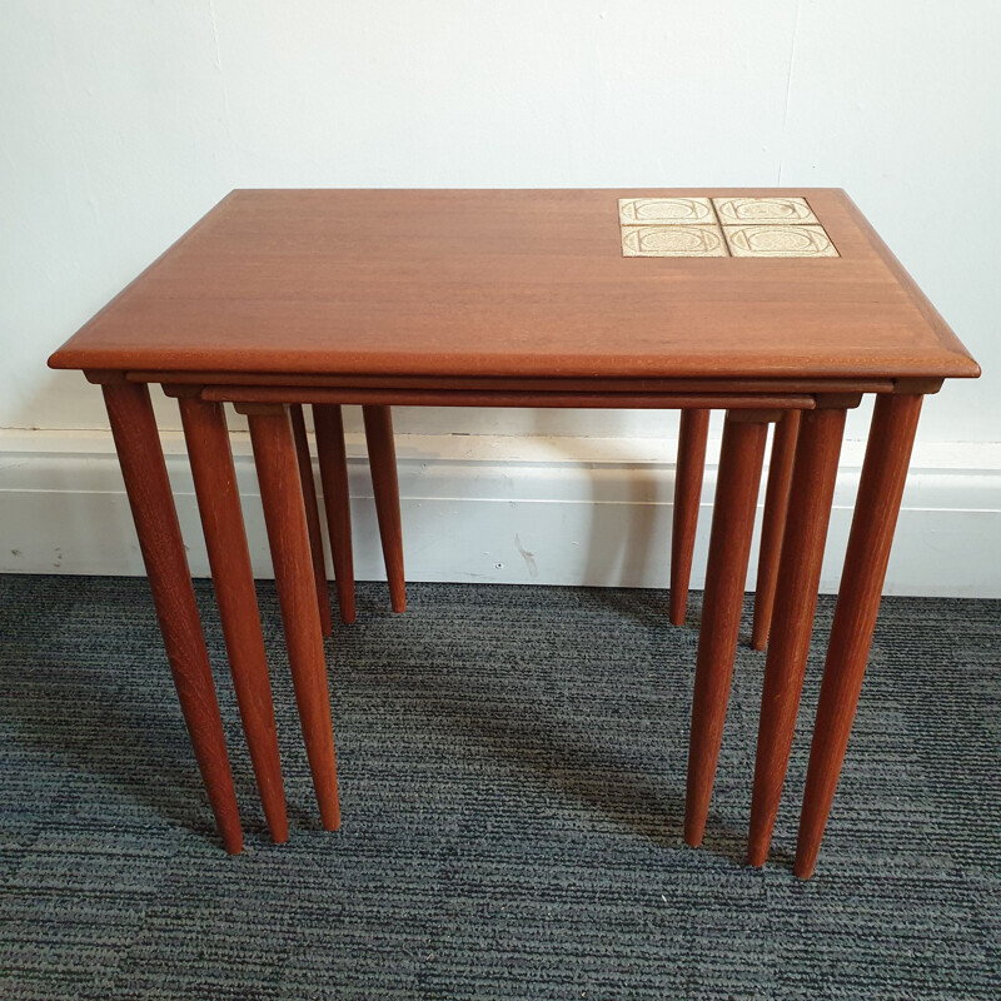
### How far would I have to move to get from the wooden table top at <512, 295> to the table leg at <855, 612> in a straight line?
Somewhere around 34.0 centimetres.

### Looking at this photo, what's the depth of the wooden table top at <512, 295>?
111.6 centimetres.

### Work out how far the decorative tile panel at <721, 229> is from the camera's viewpoint.
Estimated at 122.2 centimetres.

### What's the distance between the decorative tile panel at <721, 229> and the square tile at <780, 242>?
5.1 centimetres or so.

